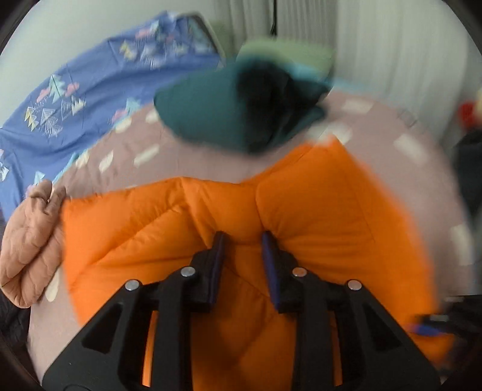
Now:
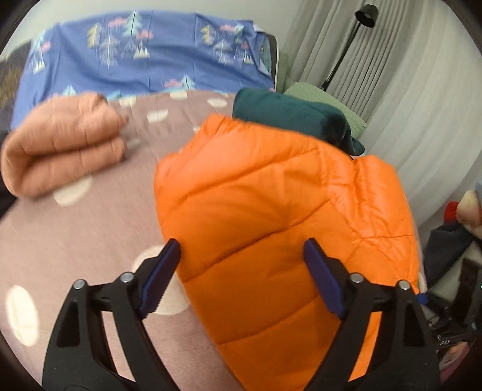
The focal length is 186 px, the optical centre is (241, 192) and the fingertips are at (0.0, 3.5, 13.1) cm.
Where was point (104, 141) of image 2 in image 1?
[49, 237]
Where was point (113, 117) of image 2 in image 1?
[41, 219]
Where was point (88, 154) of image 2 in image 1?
[45, 254]
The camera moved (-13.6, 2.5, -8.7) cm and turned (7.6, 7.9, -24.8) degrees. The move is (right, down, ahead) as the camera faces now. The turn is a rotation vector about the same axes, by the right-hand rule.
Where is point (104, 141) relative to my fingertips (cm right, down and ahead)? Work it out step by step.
In image 1: (49, 237)
Lens distortion: too large to triangulate
Depth: about 20.3 cm
Right of the camera: about -19.4 cm
Down from the camera: about -7.2 cm
From the fingertips = (right, down, depth) - fingertips = (-19.4, -7.2, 20.3) - (0.0, 3.5, 13.1) = (-19.4, -10.7, 7.2) cm
Between the fingers? no
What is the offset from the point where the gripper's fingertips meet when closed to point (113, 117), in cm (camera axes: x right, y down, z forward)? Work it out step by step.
In image 1: (41, 219)
Lens distortion: too large to triangulate
Depth: about 19.6 cm
Right of the camera: about -17.6 cm
Down from the camera: about -10.3 cm
From the fingertips = (right, down, depth) - fingertips = (-17.6, -10.3, 19.6) - (0.0, 3.5, 13.1) = (-17.6, -13.8, 6.5) cm
Between the fingers? no
